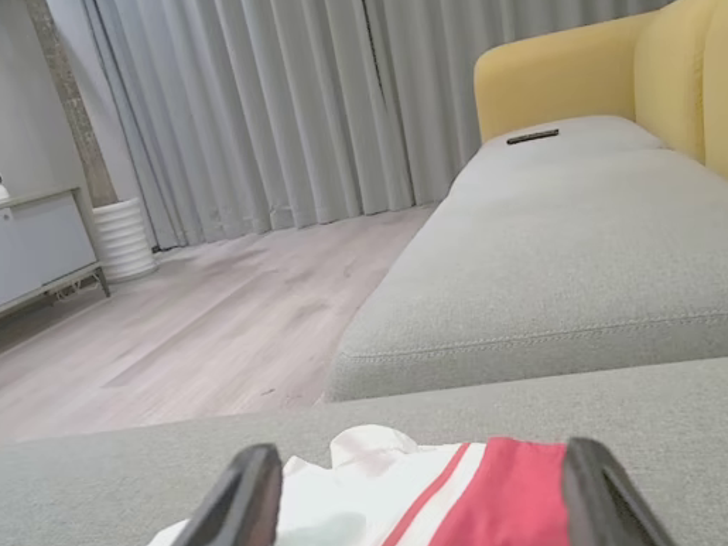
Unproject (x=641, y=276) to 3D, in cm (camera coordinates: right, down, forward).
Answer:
(28.2, 0.3, 70.4)

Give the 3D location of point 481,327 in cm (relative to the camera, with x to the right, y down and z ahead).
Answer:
(11.9, 5.5, 70.6)

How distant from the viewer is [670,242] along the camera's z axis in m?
0.778

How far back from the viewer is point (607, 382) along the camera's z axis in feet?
1.430

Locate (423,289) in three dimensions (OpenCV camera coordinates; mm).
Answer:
(70, 20, 827)

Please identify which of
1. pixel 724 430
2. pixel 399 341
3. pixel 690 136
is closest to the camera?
pixel 724 430

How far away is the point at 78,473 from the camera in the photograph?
0.481m

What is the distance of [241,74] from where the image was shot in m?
4.106

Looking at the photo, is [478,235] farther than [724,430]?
Yes

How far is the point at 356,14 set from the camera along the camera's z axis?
12.732 feet

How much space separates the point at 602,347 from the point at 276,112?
364.8 cm

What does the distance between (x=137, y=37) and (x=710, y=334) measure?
4111 mm

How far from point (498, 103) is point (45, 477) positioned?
8.913 feet

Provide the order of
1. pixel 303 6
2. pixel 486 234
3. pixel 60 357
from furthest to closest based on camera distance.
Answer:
pixel 303 6 → pixel 60 357 → pixel 486 234

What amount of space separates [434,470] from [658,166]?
1224 millimetres

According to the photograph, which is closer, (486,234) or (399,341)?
(399,341)

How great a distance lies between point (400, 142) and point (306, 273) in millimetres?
1379

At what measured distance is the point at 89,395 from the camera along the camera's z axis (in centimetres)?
194.9

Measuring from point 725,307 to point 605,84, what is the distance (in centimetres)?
235.0

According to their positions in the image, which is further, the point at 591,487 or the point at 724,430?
the point at 724,430

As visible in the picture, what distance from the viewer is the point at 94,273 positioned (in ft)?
11.277

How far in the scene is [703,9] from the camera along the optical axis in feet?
5.242

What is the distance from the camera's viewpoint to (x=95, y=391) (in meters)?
1.964
